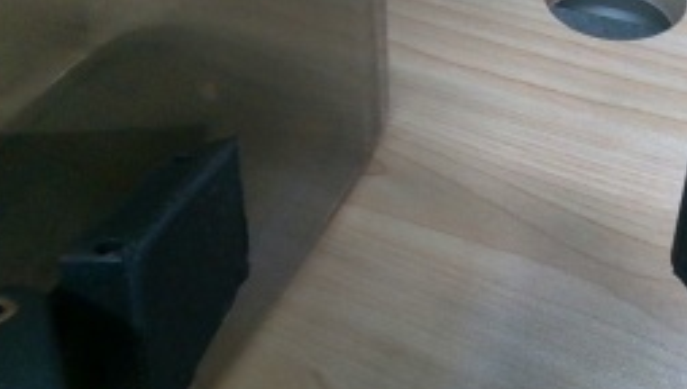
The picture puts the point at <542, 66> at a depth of 19 centimeters.
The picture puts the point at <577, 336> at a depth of 14 centimeters.
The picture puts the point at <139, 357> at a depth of 7 centimeters.
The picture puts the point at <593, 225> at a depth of 15 centimeters.
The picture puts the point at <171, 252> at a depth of 7 centimeters.
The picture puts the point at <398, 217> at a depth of 16 centimeters.
